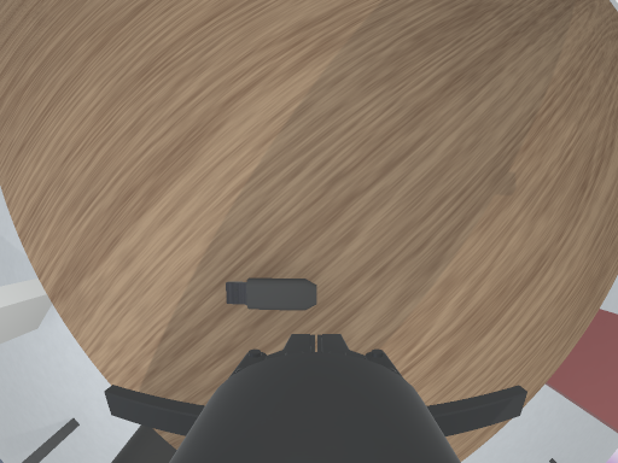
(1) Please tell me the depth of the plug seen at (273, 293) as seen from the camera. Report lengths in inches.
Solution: 6 in
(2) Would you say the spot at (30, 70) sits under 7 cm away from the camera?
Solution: no
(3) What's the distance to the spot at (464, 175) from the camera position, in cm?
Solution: 16 cm
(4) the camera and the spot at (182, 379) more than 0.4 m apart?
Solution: no
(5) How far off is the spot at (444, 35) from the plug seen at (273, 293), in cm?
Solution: 21 cm
